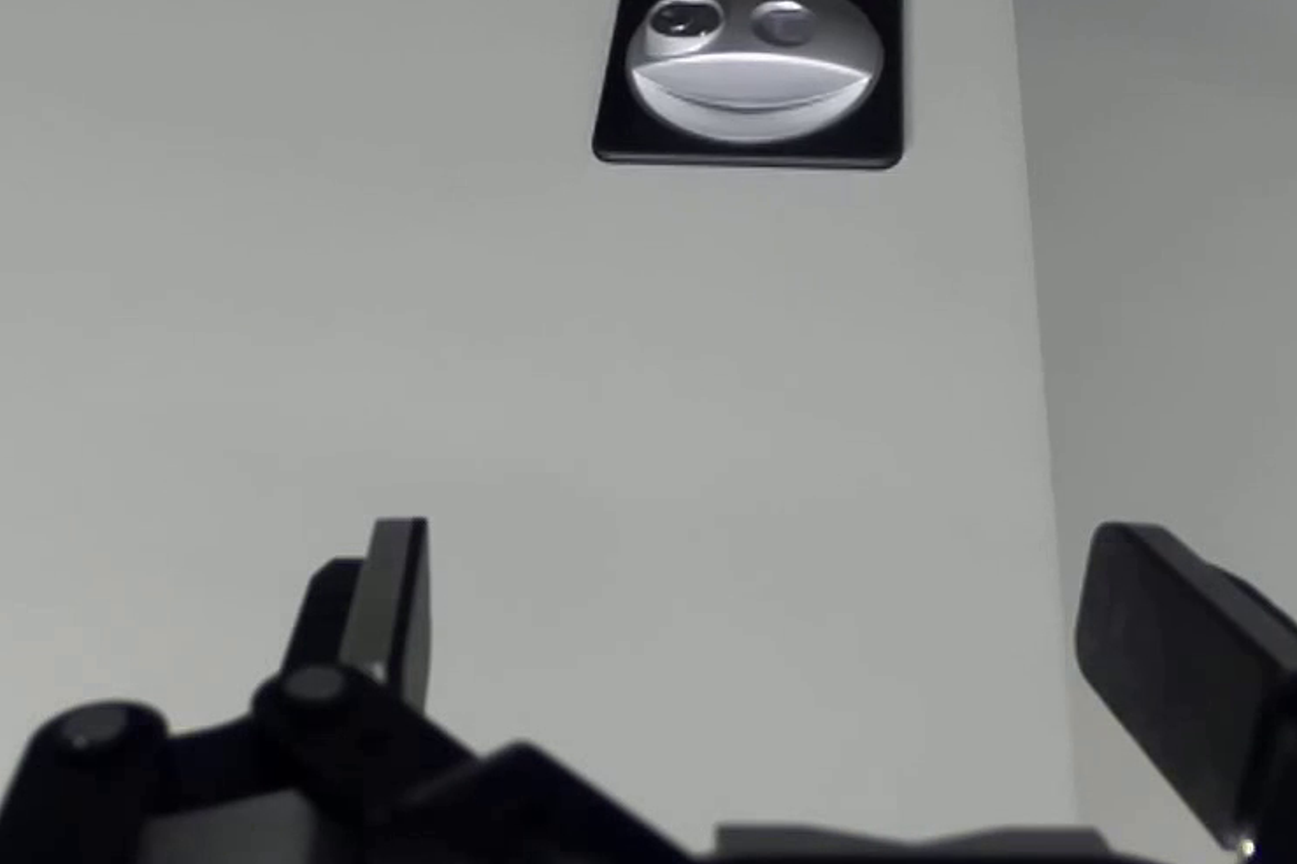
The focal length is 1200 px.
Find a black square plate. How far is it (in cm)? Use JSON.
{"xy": [862, 146], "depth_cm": 36.1}
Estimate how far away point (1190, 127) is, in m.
0.791
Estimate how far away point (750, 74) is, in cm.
36.1
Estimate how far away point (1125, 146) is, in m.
0.762
